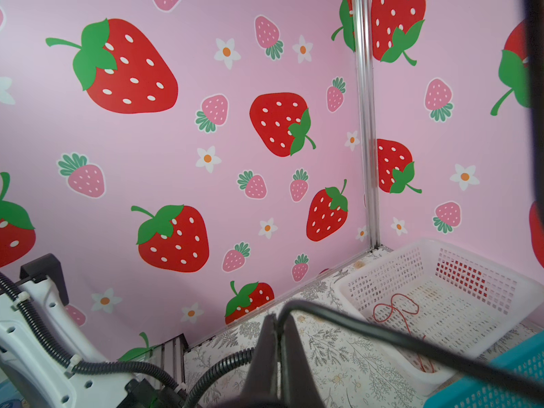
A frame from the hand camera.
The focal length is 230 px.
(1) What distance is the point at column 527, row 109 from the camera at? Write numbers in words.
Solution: Forty-one centimetres
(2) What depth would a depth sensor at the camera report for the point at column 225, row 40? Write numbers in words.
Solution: Fifty-four centimetres
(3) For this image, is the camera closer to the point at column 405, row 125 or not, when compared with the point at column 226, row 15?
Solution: No
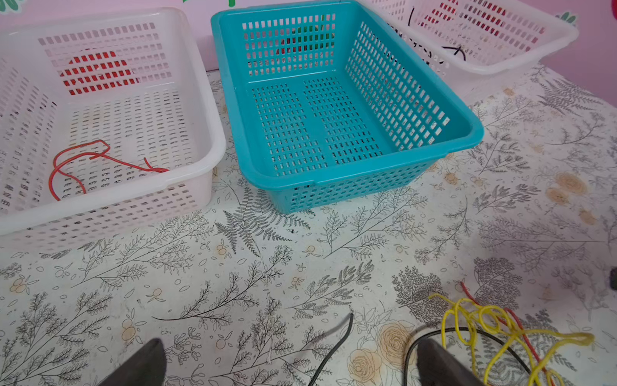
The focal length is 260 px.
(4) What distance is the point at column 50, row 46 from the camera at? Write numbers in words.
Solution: Thirty-eight centimetres
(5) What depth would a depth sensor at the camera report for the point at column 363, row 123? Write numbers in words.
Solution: Forty-four centimetres
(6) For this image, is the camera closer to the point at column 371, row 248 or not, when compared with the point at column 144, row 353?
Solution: No
